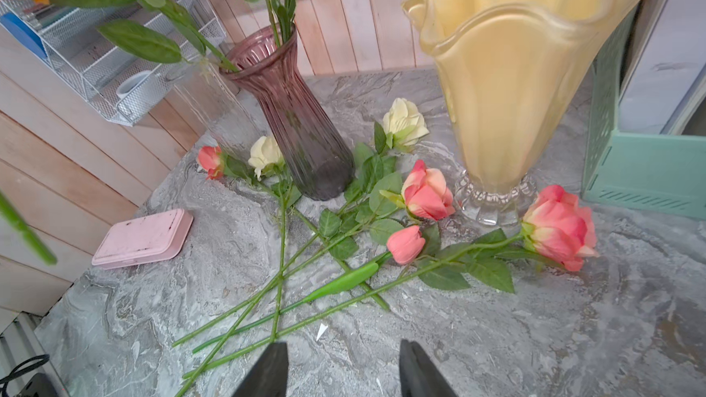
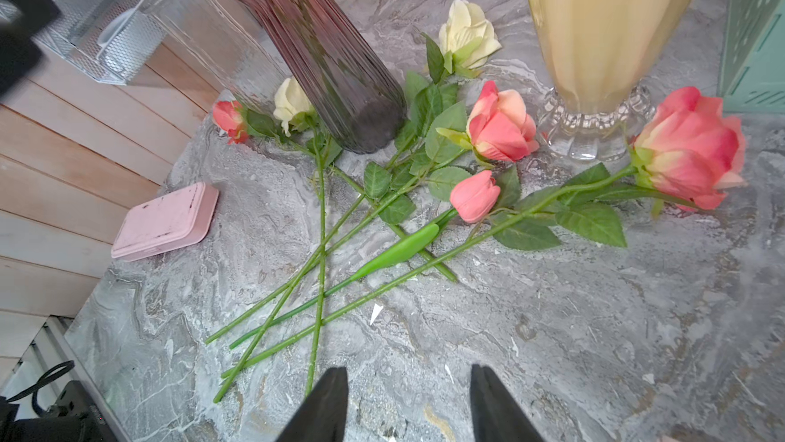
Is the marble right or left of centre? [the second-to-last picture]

right

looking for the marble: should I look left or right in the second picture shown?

right

